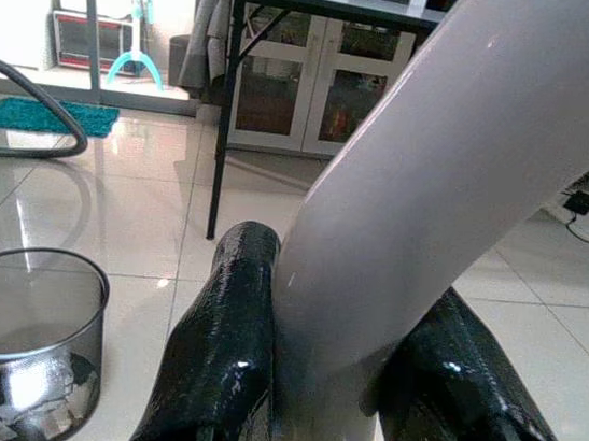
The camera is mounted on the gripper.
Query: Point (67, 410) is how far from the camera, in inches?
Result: The camera is 27.7 in from point (67, 410).
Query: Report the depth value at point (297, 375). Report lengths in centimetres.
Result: Maybe 6.6 cm.
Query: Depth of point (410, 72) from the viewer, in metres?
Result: Somewhere near 0.065 m.
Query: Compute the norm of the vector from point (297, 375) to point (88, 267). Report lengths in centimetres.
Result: The distance is about 75.4 cm.
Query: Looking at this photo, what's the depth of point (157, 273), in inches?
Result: 41.5 in, roughly.
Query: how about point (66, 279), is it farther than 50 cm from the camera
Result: Yes.
